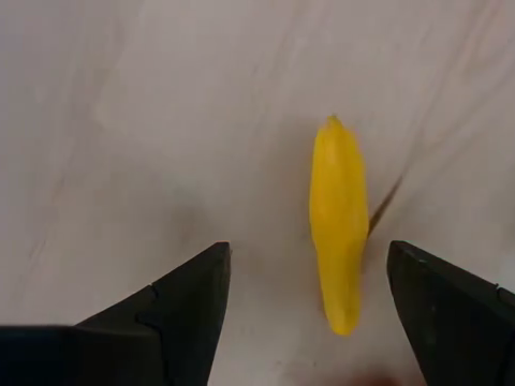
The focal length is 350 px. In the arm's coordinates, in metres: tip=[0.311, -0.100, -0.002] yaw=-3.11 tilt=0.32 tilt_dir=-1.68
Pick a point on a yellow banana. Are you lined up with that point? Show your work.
Yellow banana: at (337, 180)
Where the gripper would land: (298, 254)
Gap right in the image ≈ 0.009 m
Gap up in the image ≈ 0.024 m
Image right, in the arm's axes = (cos(yaw), sin(yaw)) = (cos(-3.11), sin(-3.11)) = (-1.000, -0.032)
Image up, in the arm's axes = (-sin(yaw), cos(yaw)) = (0.032, -1.000)
Move = gap right × image right + gap up × image up = 0.009 × (-1.000, -0.032) + 0.024 × (0.032, -1.000) = (-0.008, -0.024) m
New position = tip + move = (0.311, -0.100) + (-0.008, -0.024) = (0.303, -0.124) m
Distance to move = √((-0.008)² + (-0.024)²) = 0.025 m
Lined up (within 0.02 m)? 0.025 ≥ 0.02, so no
